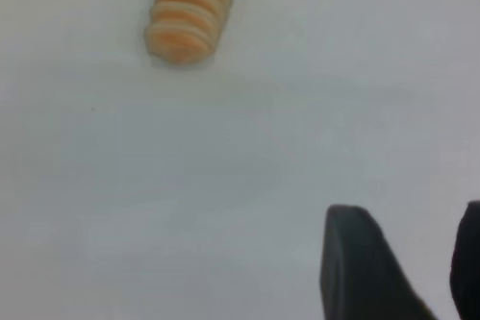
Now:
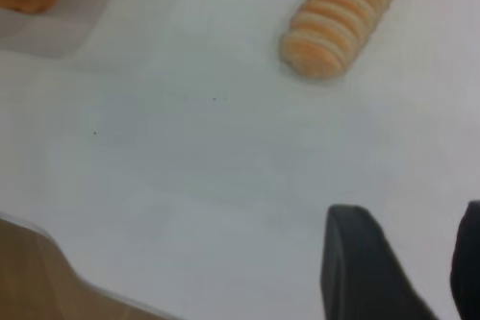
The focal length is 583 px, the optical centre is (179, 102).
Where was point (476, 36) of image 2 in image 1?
out of view
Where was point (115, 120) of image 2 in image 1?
out of view
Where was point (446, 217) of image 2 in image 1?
[334, 167]
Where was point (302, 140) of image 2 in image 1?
[188, 128]
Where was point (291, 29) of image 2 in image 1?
[153, 20]
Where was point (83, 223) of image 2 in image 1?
out of view
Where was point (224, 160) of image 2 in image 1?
[117, 167]
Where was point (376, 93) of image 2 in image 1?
[247, 65]
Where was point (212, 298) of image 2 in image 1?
[135, 309]
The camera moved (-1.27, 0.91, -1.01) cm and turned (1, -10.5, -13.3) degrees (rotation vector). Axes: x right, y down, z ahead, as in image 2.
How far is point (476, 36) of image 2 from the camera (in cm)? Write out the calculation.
Same point in image 1: out of view, so can't triangulate
Depth ≈ 52.7 cm
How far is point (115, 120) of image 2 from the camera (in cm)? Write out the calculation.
Same point in image 1: out of view, so can't triangulate
Depth ≈ 47.6 cm
